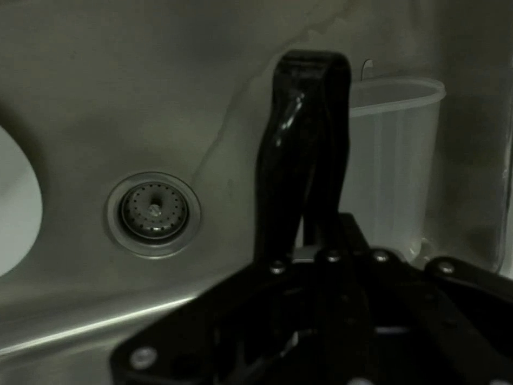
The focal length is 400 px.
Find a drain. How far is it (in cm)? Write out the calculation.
Position in the image: (154, 210)
Endpoints: (107, 214), (199, 214)
Apparent span = 199 − 107 = 92 px
True span ≈ 11.0 cm
Distance from the camera = focal length × true span / apparent span = 400 × 11.0 / 92 = 47.8 cm
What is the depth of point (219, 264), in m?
0.528
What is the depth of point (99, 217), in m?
0.473
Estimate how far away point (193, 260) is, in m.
0.520
